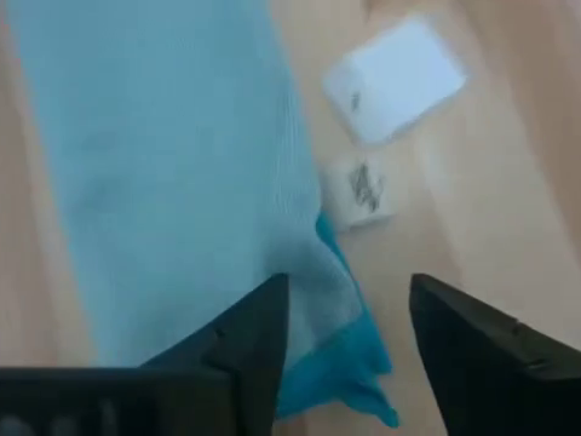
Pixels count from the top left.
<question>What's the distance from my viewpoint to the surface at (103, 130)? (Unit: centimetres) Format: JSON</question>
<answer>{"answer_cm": 14.9}</answer>
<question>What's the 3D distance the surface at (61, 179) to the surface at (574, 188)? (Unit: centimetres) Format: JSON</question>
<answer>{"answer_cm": 18.9}</answer>
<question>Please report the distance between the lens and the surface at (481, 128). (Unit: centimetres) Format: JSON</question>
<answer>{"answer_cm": 14.4}</answer>
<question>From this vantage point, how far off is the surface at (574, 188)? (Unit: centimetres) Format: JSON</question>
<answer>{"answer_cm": 13.9}</answer>
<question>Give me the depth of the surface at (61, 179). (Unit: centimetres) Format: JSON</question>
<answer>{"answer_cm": 14.7}</answer>
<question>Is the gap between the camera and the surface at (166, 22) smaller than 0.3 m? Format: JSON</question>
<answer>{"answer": true}</answer>
